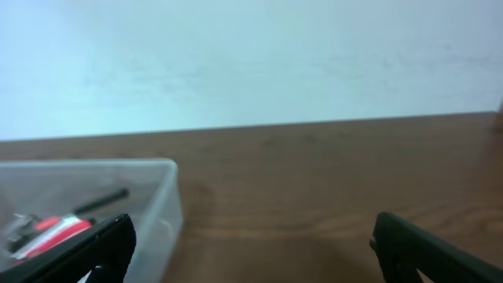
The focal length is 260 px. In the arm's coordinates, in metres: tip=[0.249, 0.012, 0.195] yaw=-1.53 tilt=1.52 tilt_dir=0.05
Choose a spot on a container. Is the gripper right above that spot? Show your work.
Container: pixel (45, 187)
Going straight down, the gripper lands: below the image
Offset right in the image ≈ -0.341 m
Offset up in the image ≈ 0.247 m
Image right, in the arm's axes = (cos(yaw), sin(yaw)) = (cos(-1.53), sin(-1.53)) = (0.041, -0.999)
Image up, in the arm's axes = (-sin(yaw), cos(yaw)) = (0.999, 0.041)
Move = offset right × image right + offset up × image up = -0.341 × (0.041, -0.999) + 0.247 × (0.999, 0.041) = (0.233, 0.351) m
Goal = tip + move = (0.249, 0.012) + (0.233, 0.351) = (0.482, 0.363) m
Length of the move = √(0.233² + 0.351²) = 0.421 m
Lined up (within 0.02 m)? 0.421 ≥ 0.02, so no
